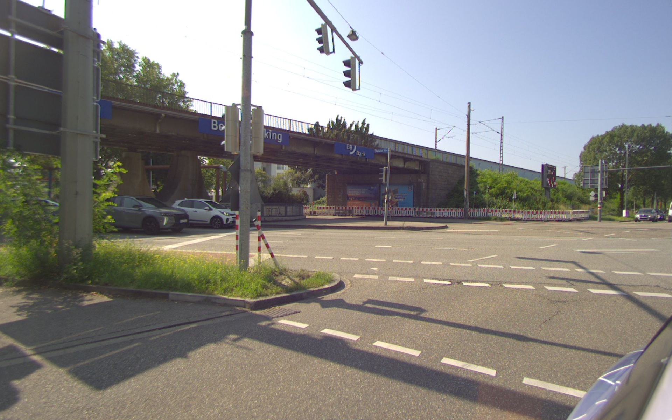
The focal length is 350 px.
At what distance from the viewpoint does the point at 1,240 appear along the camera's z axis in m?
6.14

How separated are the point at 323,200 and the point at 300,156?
51.6 feet

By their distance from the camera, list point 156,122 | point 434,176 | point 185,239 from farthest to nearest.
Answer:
point 434,176, point 156,122, point 185,239

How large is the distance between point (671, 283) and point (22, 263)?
11572mm

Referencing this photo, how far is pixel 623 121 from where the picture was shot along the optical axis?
162ft

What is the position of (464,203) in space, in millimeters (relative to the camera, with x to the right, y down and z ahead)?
(14636, -214, 38084)

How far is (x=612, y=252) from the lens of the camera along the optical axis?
1037 centimetres

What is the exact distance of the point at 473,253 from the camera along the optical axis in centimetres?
1008

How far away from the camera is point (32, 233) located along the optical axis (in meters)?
6.19

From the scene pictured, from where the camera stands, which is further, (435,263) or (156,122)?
(156,122)

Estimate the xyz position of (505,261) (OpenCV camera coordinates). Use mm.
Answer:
(4377, 1355, 8756)

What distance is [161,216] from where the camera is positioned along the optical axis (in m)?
14.6

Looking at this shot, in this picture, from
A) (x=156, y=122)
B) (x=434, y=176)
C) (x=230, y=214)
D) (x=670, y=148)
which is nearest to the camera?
(x=230, y=214)

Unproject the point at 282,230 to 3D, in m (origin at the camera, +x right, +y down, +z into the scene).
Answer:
(-2.33, 1.15, 16.71)

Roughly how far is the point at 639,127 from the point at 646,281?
55705 mm

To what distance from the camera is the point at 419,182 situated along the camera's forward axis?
3823 cm

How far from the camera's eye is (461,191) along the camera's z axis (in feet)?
137

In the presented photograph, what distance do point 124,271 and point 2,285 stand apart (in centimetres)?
188

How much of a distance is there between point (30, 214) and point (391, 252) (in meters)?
8.65

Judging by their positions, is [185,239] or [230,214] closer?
[185,239]

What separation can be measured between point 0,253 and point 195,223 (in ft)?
36.7

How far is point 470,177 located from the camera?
117 ft

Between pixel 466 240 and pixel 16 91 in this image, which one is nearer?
pixel 16 91
